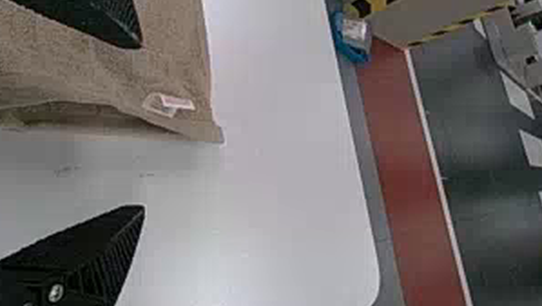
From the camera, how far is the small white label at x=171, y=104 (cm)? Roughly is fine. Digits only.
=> 29
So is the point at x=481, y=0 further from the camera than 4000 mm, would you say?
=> no
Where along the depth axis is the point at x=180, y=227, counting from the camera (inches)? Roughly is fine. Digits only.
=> 11
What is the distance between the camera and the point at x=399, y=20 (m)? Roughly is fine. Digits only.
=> 2.47
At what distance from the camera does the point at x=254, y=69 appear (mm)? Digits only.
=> 381
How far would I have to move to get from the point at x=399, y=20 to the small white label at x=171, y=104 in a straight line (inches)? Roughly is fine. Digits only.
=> 98
